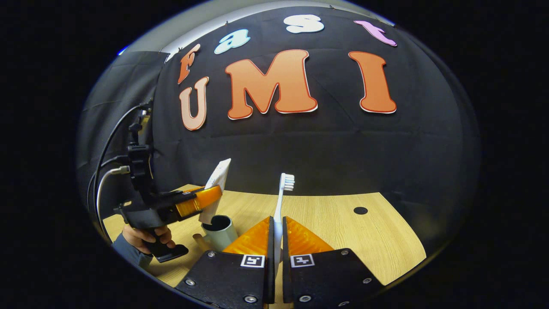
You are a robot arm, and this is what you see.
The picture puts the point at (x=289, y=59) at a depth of 38.1 centimetres.
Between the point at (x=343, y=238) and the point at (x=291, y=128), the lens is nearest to the point at (x=343, y=238).
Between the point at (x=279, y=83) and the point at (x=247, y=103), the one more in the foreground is the point at (x=279, y=83).
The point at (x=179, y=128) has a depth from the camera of 67.9 centimetres.
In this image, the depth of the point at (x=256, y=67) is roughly 42.5 centimetres.
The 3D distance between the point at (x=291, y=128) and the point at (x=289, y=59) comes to 32.4 centimetres.
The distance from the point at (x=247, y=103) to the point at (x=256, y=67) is 18.6 centimetres.
